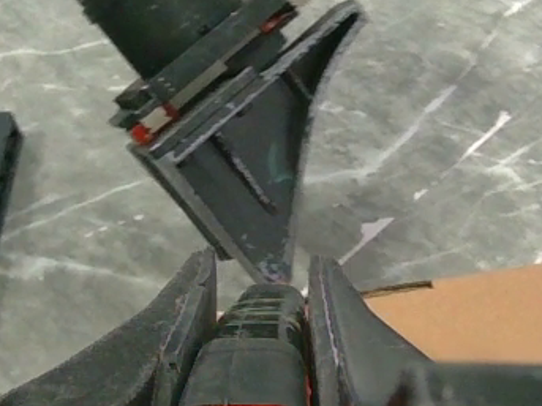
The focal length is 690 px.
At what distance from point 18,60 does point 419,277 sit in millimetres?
304

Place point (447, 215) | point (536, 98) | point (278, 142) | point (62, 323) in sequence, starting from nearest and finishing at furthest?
point (278, 142), point (62, 323), point (447, 215), point (536, 98)

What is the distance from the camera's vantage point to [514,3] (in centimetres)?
48.7

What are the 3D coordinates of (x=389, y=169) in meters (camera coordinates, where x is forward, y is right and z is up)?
(0.416, 0.073, 0.020)

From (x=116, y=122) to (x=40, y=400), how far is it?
22.5 centimetres

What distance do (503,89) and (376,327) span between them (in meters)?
0.38

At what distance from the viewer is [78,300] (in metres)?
0.38

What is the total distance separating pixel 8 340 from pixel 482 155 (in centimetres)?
29.3

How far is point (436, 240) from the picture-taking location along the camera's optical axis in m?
0.39

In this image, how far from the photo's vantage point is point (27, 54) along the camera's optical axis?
473 millimetres

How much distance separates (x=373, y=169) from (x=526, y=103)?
0.380 ft

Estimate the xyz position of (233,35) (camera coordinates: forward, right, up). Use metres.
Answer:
(0.271, -0.015, 0.066)

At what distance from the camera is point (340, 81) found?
1.486 feet

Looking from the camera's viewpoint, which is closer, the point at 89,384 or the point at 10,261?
the point at 89,384

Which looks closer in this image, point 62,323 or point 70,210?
point 62,323

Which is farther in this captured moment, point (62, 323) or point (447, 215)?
point (447, 215)

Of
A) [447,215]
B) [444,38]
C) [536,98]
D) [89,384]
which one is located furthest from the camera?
[444,38]

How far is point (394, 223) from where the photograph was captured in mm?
398

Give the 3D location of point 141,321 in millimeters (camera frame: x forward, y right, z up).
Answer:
(106, -20, -18)

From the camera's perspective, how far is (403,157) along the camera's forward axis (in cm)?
42.1

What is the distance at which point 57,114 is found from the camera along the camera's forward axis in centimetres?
44.6

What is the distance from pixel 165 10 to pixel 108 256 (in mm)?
168

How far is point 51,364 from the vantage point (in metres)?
0.36
